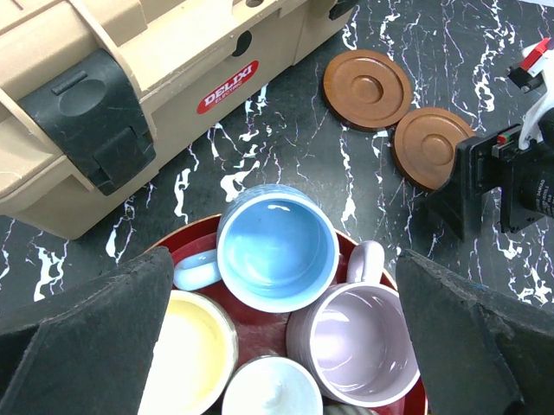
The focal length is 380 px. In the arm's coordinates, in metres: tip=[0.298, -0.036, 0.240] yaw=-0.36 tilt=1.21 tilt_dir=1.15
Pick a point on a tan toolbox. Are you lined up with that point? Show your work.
Tan toolbox: at (80, 86)
Where the gripper would land if lowered vertically: (255, 295)
Offset right in the image ~ -0.099 m
Offset up in the image ~ 0.087 m
Image right, in the arm's axes = (cos(yaw), sin(yaw)) = (cos(-0.36), sin(-0.36)) = (0.936, -0.352)
Image up, in the arm's axes = (-sin(yaw), cos(yaw)) = (0.352, 0.936)
Move = offset right * image right + offset up * image up = -0.099 * (0.936, -0.352) + 0.087 * (0.352, 0.936) = (-0.062, 0.116) m
New position = tip + move = (0.298, -0.036) + (-0.062, 0.116) = (0.236, 0.080) m
Distance to move = sqrt((-0.062)**2 + 0.116**2) = 0.132 m
Lined up (within 0.02 m)? 0.132 >= 0.02, so no
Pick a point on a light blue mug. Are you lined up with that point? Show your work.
Light blue mug: at (273, 258)
Where the gripper would land if lowered vertically: (255, 295)
Offset right in the image ~ 0.019 m
Offset up in the image ~ 0.038 m
Image right, in the arm's axes = (cos(yaw), sin(yaw)) = (cos(-0.36), sin(-0.36)) = (0.936, -0.352)
Image up, in the arm's axes = (-sin(yaw), cos(yaw)) = (0.352, 0.936)
Move = offset right * image right + offset up * image up = 0.019 * (0.936, -0.352) + 0.038 * (0.352, 0.936) = (0.031, 0.029) m
New position = tip + move = (0.298, -0.036) + (0.031, 0.029) = (0.329, -0.007) m
Distance to move = sqrt(0.031**2 + 0.029**2) = 0.042 m
Lined up (within 0.02 m)? 0.042 >= 0.02, so no
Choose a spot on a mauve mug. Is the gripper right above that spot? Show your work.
Mauve mug: at (348, 341)
Where the gripper would land if lowered vertically: (255, 295)
Offset right in the image ~ 0.091 m
Offset up in the image ~ -0.033 m
Image right, in the arm's axes = (cos(yaw), sin(yaw)) = (cos(-0.36), sin(-0.36)) = (0.936, -0.352)
Image up, in the arm's axes = (-sin(yaw), cos(yaw)) = (0.352, 0.936)
Move = offset right * image right + offset up * image up = 0.091 * (0.936, -0.352) + (-0.033) * (0.352, 0.936) = (0.074, -0.063) m
New position = tip + move = (0.298, -0.036) + (0.074, -0.063) = (0.372, -0.099) m
Distance to move = sqrt(0.074**2 + (-0.063)**2) = 0.097 m
Lined up (within 0.02 m)? 0.097 >= 0.02, so no
